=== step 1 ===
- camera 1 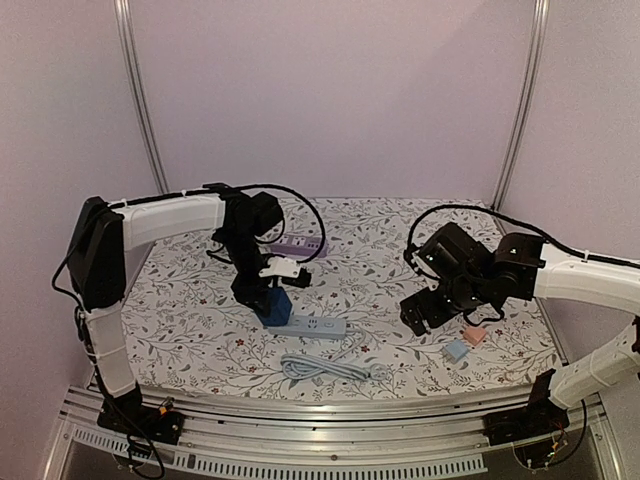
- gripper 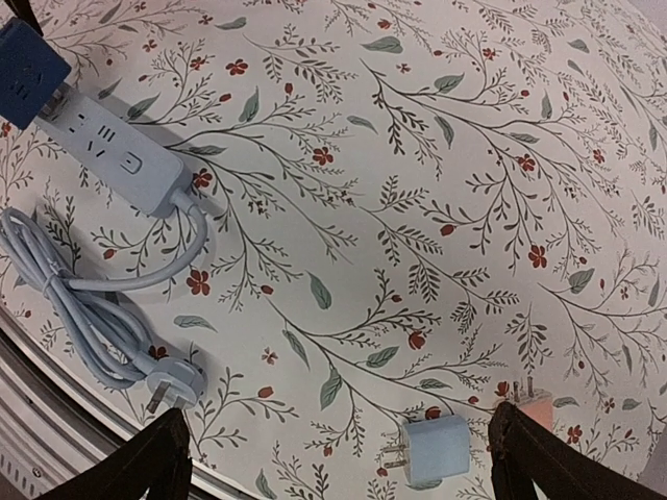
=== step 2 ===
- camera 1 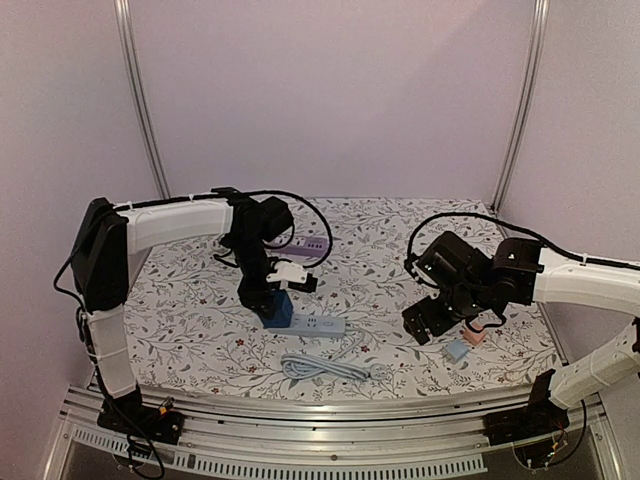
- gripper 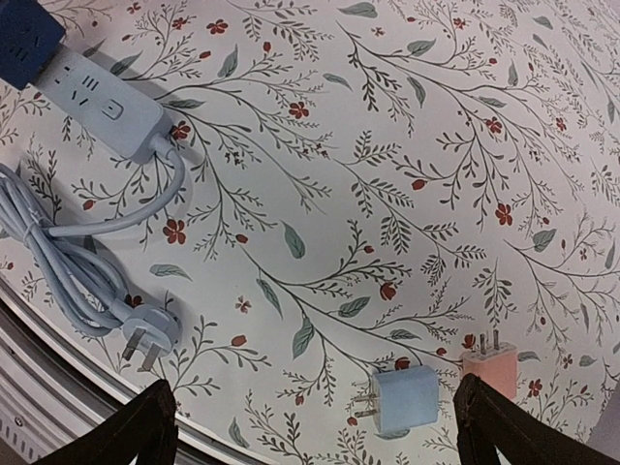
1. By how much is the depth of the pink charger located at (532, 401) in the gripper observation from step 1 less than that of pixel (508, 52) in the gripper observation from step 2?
3.8 cm.
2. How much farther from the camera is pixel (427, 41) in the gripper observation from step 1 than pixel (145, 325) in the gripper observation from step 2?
7.2 cm.
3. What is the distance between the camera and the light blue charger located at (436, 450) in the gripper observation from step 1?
20.0 cm.
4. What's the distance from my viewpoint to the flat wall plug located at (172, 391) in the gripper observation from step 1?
20.4 cm.
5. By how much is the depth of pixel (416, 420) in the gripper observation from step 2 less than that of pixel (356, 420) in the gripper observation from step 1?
3.1 cm.
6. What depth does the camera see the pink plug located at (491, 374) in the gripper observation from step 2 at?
19.9 cm.
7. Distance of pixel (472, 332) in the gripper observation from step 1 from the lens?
23.6 cm.
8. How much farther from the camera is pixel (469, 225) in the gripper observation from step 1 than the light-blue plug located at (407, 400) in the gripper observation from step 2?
5.0 cm.
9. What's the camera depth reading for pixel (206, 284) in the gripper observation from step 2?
21.6 cm.
